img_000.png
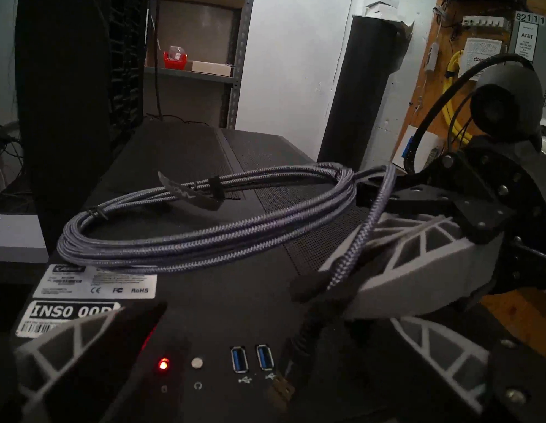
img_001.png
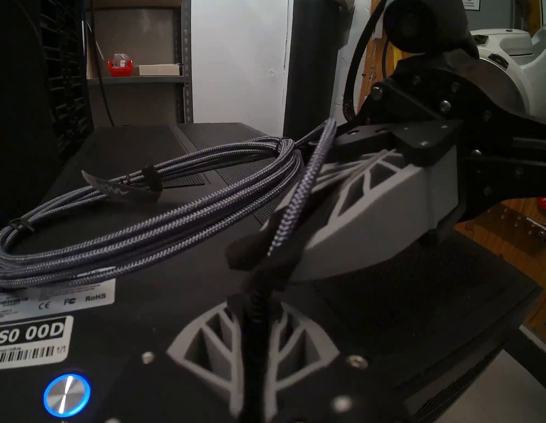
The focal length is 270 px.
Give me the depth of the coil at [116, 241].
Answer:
~10.4 centimetres
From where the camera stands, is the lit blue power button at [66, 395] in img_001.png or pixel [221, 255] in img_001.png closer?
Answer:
the lit blue power button at [66, 395] in img_001.png
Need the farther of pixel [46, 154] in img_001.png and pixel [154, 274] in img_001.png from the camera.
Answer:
pixel [46, 154] in img_001.png
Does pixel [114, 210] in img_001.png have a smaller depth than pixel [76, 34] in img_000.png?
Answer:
yes
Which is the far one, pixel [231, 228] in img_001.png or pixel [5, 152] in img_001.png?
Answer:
pixel [5, 152] in img_001.png
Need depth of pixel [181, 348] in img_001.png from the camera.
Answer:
~7.5 centimetres
